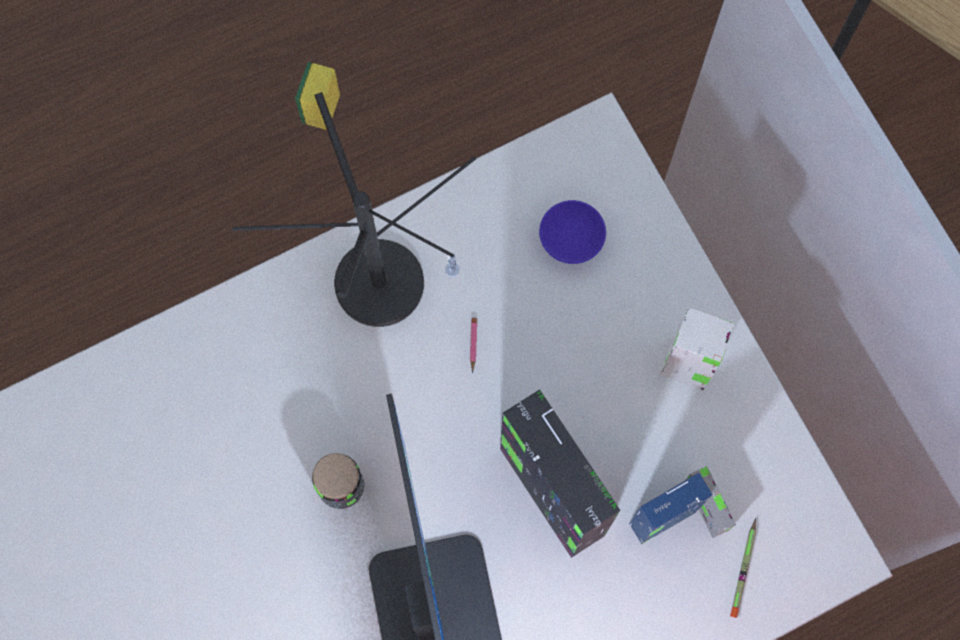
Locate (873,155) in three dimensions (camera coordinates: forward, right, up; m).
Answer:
(2.172, 0.537, 0.225)

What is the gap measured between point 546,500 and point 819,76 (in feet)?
2.31

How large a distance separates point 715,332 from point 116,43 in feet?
6.12

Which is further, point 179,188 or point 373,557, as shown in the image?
point 179,188

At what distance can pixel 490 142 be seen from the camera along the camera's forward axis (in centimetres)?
350.1

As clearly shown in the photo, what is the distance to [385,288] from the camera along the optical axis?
7.959ft

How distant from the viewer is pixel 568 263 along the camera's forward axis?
2423 mm

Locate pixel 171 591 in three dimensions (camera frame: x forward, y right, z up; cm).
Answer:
(232.3, -45.0, -39.6)

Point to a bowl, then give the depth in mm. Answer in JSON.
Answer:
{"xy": [572, 232], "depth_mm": 2459}

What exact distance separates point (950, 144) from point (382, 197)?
1.25 m

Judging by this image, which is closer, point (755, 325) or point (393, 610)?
point (393, 610)

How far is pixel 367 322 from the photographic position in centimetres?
241.3

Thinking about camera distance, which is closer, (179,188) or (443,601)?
(443,601)

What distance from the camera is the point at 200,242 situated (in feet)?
11.29

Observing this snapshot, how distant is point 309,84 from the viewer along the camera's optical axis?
2.19 meters

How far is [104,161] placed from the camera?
3489 millimetres

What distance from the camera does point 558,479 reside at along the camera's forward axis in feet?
6.85

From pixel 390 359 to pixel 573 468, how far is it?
1.422ft
